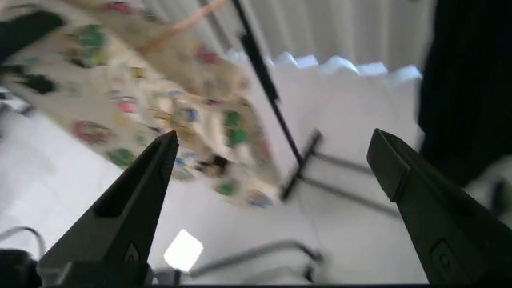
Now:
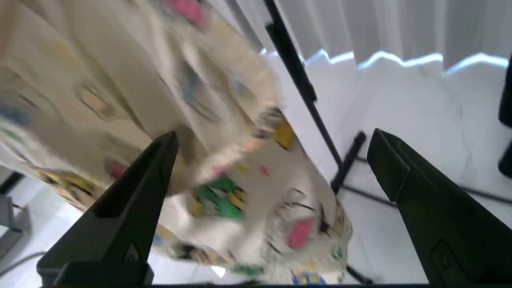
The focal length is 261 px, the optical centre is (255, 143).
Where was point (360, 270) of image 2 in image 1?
[312, 246]
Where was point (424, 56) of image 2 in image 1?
[371, 63]
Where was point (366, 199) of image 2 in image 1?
[319, 187]
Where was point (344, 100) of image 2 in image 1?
[303, 101]
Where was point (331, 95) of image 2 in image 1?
[292, 96]
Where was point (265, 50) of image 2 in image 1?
[234, 50]
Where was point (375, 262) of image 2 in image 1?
[325, 239]
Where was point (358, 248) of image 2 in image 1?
[312, 229]
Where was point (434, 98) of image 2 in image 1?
[377, 102]
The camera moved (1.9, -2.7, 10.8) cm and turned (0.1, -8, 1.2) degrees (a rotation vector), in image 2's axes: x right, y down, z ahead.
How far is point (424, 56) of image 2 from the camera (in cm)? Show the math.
Same point in image 1: (371, 63)
Lens distortion: small
Without the rotation = (371, 63) rotated by (-0.1, 8, -1.2) degrees = (416, 54)
Shift in x = 416 − 424 = -8 px, too small to triangulate
Depth by eye ≈ 119.1 cm
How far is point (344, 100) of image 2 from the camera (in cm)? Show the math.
Same point in image 1: (303, 101)
Lens distortion: small
Without the rotation = (303, 101) rotated by (-0.1, 8, -1.2) degrees = (341, 99)
Shift in x = 341 − 344 = -3 px, too small to triangulate
Depth by eye ≈ 135.7 cm
